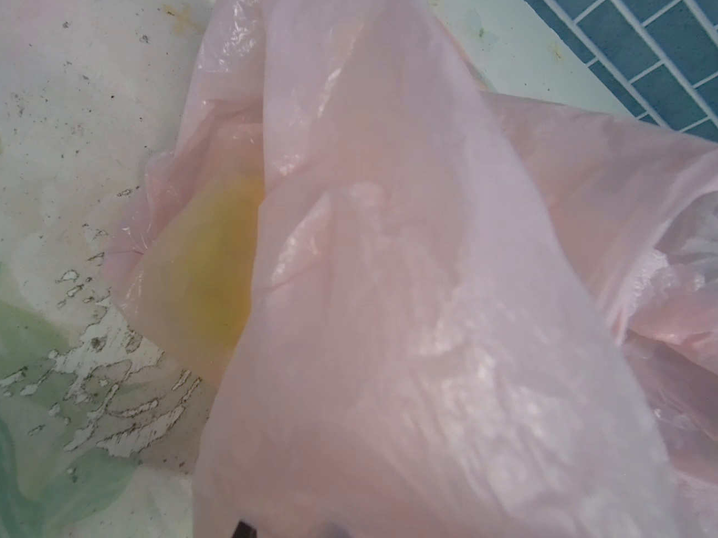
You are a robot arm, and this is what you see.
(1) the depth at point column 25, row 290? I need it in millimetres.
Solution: Roughly 131 millimetres.
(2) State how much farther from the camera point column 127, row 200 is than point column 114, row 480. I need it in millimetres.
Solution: Roughly 41 millimetres.
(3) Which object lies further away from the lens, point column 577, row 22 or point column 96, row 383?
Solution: Point column 577, row 22.
